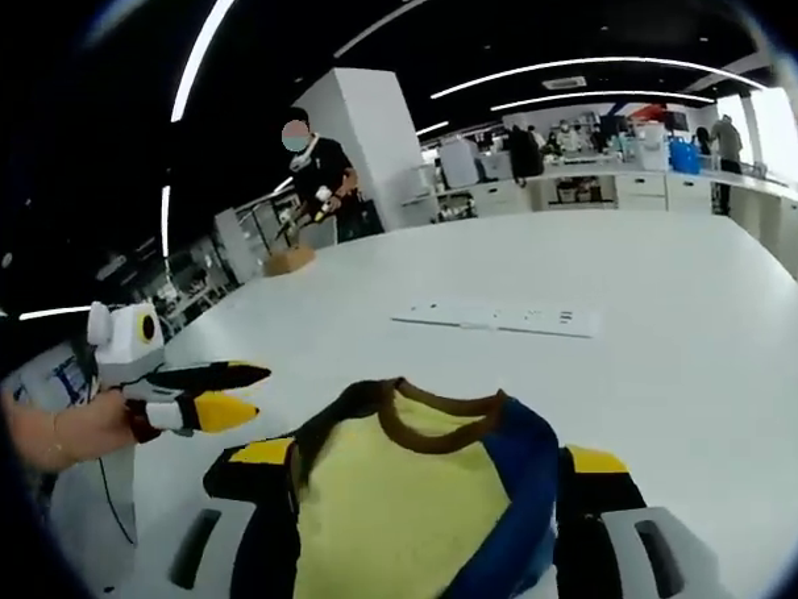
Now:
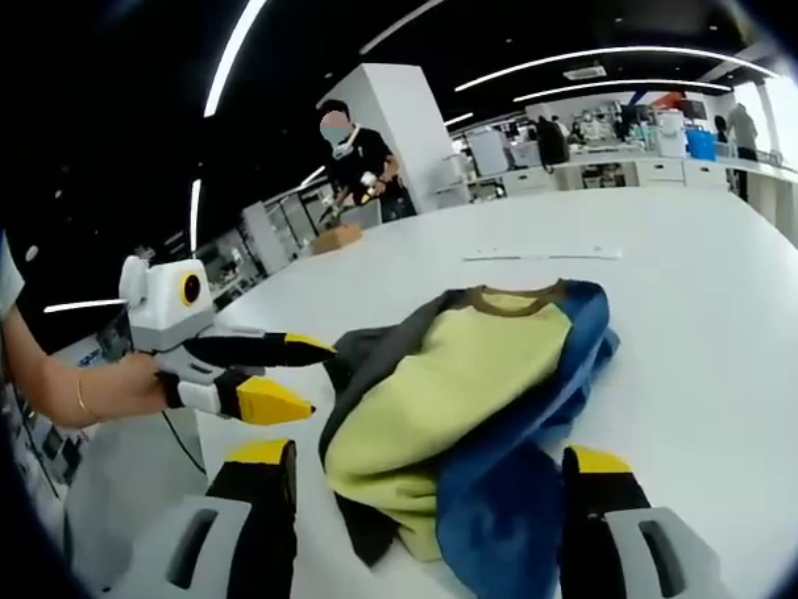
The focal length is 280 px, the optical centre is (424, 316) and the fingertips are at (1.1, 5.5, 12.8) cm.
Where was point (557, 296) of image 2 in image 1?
[490, 422]
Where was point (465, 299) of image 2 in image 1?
[377, 396]
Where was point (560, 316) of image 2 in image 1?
[489, 471]
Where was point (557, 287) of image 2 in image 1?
[494, 402]
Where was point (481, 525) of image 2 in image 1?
out of view
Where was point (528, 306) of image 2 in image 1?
[449, 434]
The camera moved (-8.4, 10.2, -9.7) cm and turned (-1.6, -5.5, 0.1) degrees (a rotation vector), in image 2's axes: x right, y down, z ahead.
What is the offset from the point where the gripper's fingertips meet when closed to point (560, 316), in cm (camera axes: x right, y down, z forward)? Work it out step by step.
Same point in image 1: (489, 471)
Lens distortion: too large to triangulate
Depth by eye: about 24.9 cm
Right of the camera: about 13.1 cm
Down from the camera: about 0.0 cm
From the fingertips = (right, down, depth) - fingertips = (13.1, 0.0, 24.9) - (1.1, 5.5, 12.8) = (12.0, -5.5, 12.1) cm
Between the fingers? no
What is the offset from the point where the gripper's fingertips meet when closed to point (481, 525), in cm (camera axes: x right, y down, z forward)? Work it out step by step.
Same point in image 1: out of view, so can't triangulate
Depth by eye: about 11.4 cm
Right of the camera: about 3.0 cm
Down from the camera: about 10.9 cm
From the fingertips = (right, down, depth) - fingertips = (3.0, 10.9, 11.4) - (1.1, 5.5, 12.8) = (1.9, 5.4, -1.4) cm
Between the fingers? no
